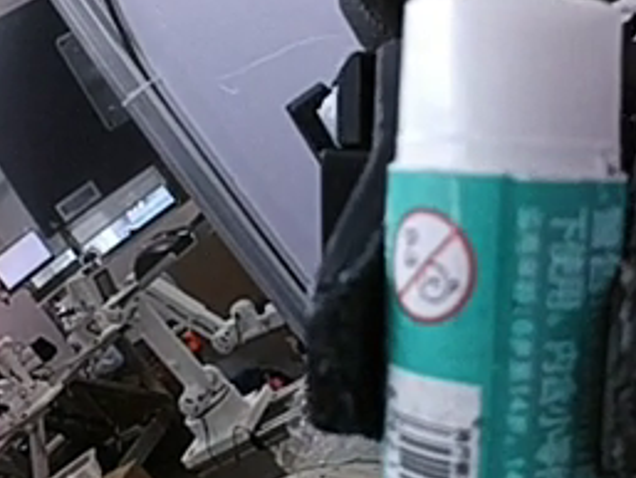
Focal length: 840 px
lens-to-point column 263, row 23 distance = 67.8 centimetres
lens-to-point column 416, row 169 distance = 7.4 centimetres
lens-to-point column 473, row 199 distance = 7.0 centimetres
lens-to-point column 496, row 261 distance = 7.0 centimetres
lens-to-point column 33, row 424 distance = 356.7 centimetres
